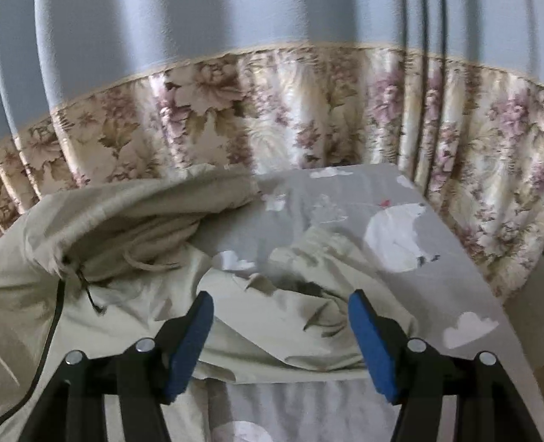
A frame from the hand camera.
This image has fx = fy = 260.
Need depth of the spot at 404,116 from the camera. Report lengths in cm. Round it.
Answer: 46
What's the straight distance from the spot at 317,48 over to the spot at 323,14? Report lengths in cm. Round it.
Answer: 8
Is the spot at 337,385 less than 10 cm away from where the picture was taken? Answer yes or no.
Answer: no
